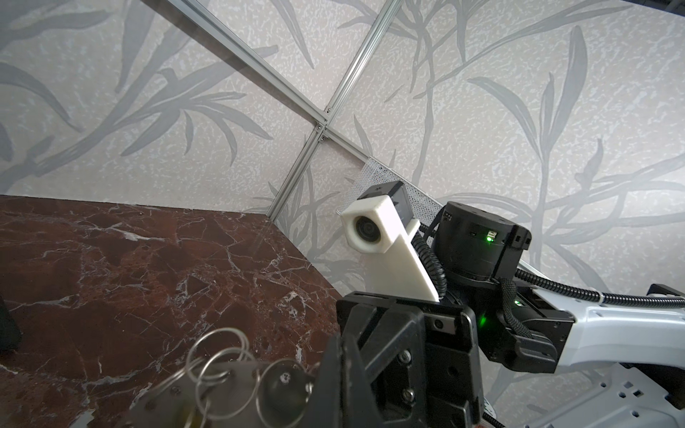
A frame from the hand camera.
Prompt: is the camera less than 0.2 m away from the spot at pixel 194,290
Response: no

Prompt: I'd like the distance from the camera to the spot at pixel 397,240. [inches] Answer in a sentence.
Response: The distance from the camera to the spot at pixel 397,240 is 6.2 in.

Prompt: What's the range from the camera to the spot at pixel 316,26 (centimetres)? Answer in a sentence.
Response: The spot at pixel 316,26 appears at a camera distance of 63.5 cm.

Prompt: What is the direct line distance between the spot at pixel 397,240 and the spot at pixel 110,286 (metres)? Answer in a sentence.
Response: distance from the spot at pixel 397,240 to the spot at pixel 110,286 is roughly 0.434 m

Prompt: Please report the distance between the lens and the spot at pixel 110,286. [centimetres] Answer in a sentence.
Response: The camera sees the spot at pixel 110,286 at a depth of 35.4 cm.

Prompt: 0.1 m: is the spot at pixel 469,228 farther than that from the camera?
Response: yes

